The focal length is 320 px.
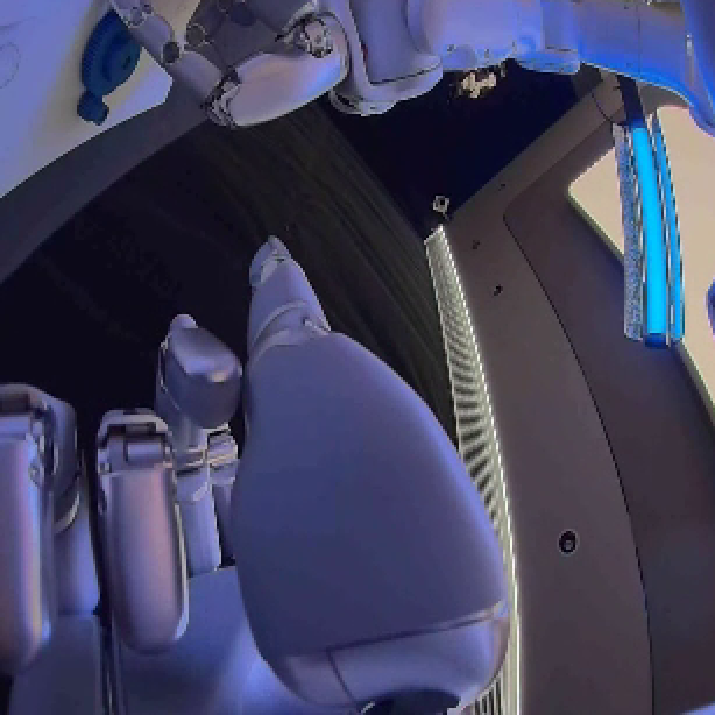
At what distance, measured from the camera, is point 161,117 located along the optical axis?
0.348m

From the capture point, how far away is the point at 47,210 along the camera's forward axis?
0.635ft

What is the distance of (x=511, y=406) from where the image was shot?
1.877 meters

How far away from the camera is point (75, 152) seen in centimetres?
19.9

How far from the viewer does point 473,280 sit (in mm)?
2516

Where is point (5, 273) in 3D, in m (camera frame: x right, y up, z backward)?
(-0.311, 0.071, -0.160)

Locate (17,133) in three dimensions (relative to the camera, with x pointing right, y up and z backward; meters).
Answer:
(-0.208, 0.127, -0.103)

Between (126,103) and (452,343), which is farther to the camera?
(452,343)

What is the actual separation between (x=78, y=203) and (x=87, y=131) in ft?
0.342

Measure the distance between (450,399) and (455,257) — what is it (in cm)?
113.5

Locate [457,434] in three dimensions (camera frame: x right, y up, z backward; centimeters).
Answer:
(65.6, -38.4, -200.0)

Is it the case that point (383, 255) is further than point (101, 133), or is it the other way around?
point (383, 255)

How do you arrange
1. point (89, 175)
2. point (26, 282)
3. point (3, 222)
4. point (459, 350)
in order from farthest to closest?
point (459, 350), point (89, 175), point (26, 282), point (3, 222)

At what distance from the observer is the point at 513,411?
1.852 m

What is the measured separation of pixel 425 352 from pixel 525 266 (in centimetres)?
104.7

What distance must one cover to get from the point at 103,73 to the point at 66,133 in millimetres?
54

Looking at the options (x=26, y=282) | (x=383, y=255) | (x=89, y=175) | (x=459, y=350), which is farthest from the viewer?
(x=459, y=350)

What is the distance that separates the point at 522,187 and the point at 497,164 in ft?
1.421

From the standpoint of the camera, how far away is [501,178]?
110.85 inches

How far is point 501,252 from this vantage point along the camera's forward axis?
8.044 feet

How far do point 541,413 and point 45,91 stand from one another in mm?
2101

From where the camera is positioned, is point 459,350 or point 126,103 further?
point 459,350

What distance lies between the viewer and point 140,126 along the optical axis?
305 millimetres
